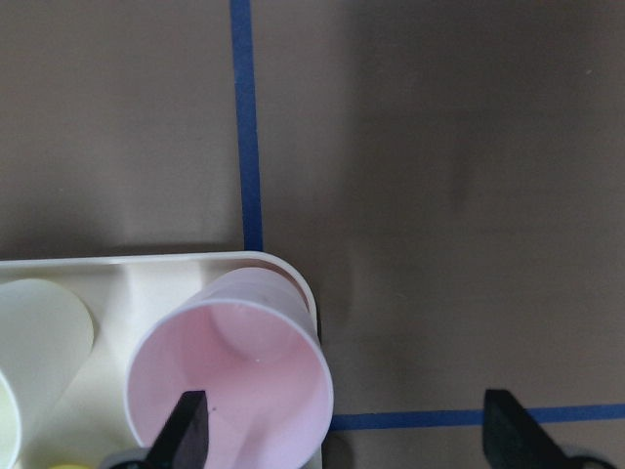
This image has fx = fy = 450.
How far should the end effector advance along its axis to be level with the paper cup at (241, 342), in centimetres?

8.8cm.

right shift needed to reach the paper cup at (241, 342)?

No.

